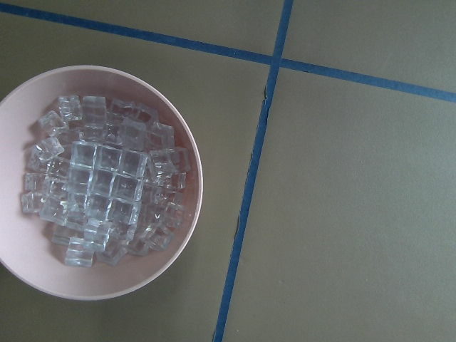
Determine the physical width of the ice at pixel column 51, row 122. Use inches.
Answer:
Close to 0.8in.
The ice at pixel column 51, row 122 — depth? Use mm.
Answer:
About 327mm.
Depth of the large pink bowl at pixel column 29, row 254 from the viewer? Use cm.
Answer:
Roughly 31.3cm from the viewpoint.
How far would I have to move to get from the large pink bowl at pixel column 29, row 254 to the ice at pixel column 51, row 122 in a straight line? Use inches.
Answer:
Roughly 5.1in.
